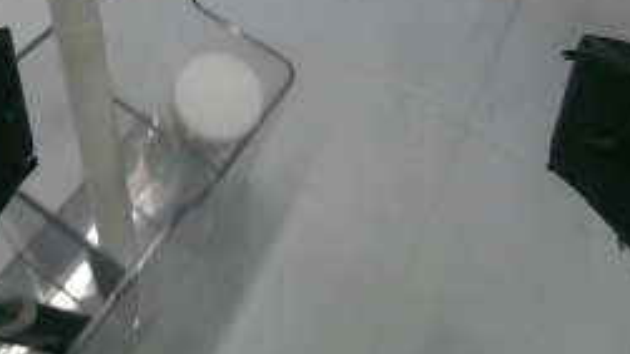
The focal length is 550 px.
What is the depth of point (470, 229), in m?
0.255
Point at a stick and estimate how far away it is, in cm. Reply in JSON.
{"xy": [86, 104], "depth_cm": 15.8}
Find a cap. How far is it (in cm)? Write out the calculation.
Location: (217, 101)
Edges: (186, 143), (242, 60)
Size in the image = √((242 − 186)² + (143 − 60)²) = 100 px
Actual size ≈ 2.9 cm
Depth = focal length × actual size ÷ size in the image = 550 × 2.9 ÷ 100 = 15.9 cm
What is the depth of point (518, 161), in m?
0.281
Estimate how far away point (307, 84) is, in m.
0.284
